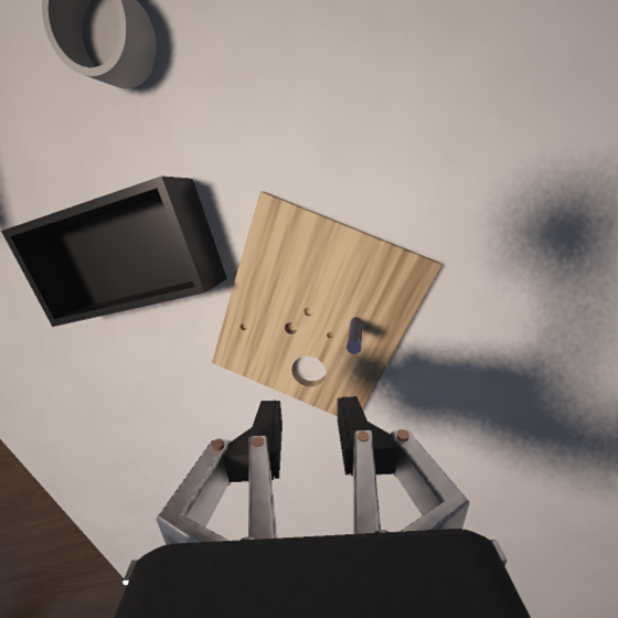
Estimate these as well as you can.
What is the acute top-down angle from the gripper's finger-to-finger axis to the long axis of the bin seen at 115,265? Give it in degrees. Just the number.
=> 13
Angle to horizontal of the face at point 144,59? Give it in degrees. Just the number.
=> 88
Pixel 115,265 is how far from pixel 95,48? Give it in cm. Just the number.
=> 13
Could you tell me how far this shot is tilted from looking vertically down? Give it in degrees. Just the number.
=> 22
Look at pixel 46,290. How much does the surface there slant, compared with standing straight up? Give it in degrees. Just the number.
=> 1
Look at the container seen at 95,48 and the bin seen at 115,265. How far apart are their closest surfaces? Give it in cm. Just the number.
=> 6
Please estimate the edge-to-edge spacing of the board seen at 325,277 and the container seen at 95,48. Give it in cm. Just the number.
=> 9
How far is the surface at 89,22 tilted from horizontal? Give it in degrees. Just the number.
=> 0
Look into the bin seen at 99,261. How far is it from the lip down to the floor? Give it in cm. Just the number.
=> 3
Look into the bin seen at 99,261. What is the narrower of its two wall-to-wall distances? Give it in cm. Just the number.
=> 6
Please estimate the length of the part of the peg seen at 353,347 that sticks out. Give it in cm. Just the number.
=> 4
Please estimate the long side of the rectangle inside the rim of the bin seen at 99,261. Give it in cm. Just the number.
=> 11
